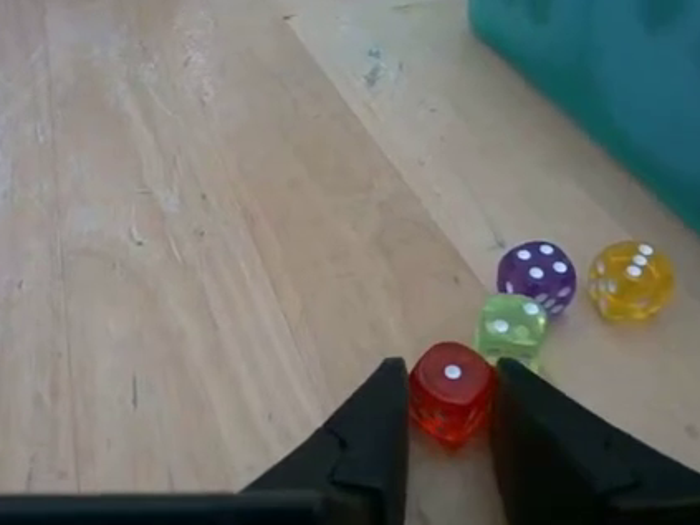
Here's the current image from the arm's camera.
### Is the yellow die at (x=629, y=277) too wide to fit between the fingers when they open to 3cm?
no

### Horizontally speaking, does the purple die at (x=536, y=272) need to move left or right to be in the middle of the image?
left

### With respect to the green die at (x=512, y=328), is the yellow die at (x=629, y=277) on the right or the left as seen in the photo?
right

